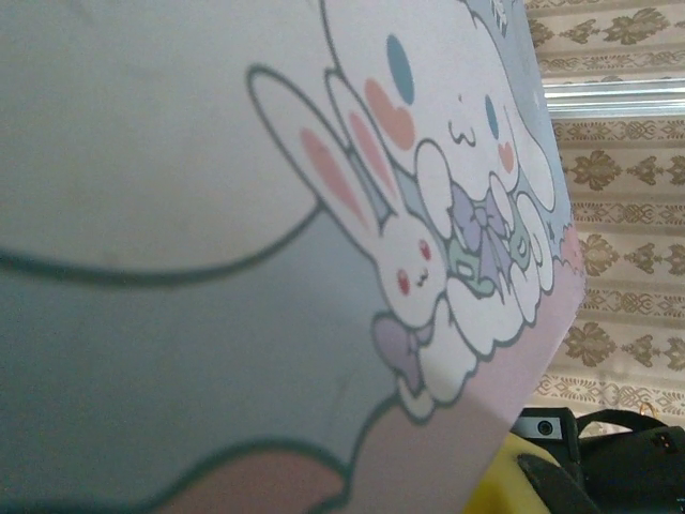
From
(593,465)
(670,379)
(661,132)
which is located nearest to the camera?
(593,465)

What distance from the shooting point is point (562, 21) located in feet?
1.806

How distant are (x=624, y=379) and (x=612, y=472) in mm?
508

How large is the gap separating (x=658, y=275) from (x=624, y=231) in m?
0.081

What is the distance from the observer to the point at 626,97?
663 millimetres

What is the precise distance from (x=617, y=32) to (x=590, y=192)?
232 millimetres

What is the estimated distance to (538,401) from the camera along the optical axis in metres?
0.646

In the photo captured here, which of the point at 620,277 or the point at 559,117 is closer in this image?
the point at 620,277

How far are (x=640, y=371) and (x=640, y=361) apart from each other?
14 mm

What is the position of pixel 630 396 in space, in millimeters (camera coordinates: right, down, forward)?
(423, 207, 613)

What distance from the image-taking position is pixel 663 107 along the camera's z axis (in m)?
0.654

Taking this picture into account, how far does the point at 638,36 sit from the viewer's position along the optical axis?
559 millimetres

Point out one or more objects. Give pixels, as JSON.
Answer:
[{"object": "tin", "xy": [214, 214]}]

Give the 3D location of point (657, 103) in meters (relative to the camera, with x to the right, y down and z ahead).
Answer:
(0.494, -0.244, 0.654)

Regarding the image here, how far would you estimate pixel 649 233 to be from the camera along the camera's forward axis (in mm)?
642

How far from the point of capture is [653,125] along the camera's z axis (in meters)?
0.665

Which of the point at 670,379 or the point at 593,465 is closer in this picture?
the point at 593,465

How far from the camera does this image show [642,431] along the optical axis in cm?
21.5
